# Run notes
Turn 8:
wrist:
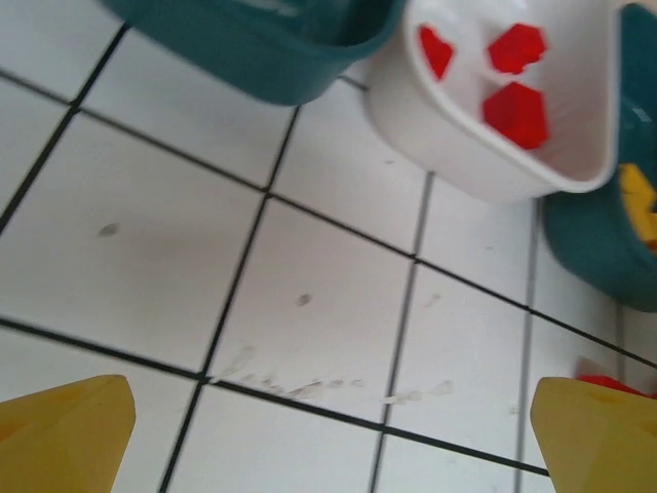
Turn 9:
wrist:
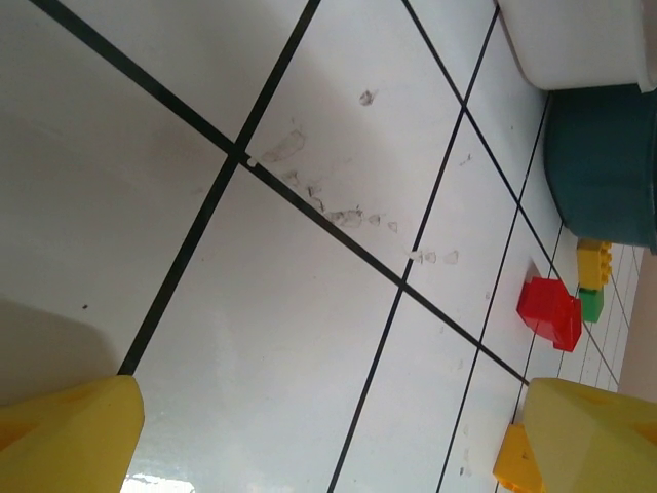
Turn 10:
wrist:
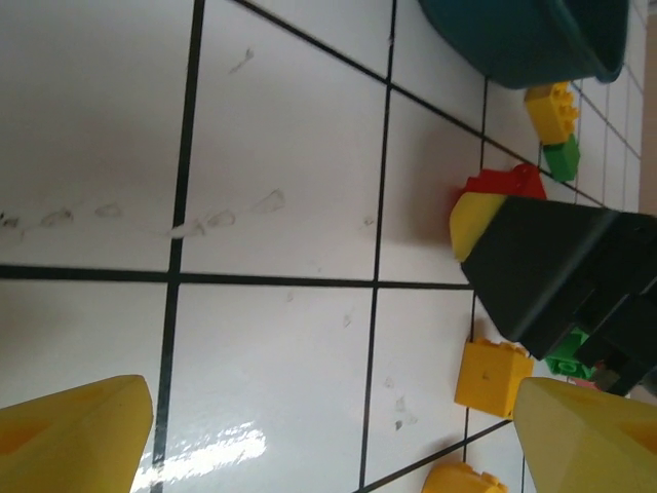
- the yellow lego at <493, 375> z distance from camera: 0.240 m.
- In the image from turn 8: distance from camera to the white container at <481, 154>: 0.230 m.
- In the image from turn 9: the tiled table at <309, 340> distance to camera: 0.144 m.
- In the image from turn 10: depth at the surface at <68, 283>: 0.111 m.
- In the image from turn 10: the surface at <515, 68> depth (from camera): 0.241 m.
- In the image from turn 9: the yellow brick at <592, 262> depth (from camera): 0.392 m.
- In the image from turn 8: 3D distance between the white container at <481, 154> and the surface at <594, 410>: 0.181 m.
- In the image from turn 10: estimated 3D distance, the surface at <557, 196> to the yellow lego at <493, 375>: 0.209 m.
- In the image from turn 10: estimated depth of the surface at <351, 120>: 0.185 m.
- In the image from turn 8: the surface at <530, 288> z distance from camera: 0.290 m.
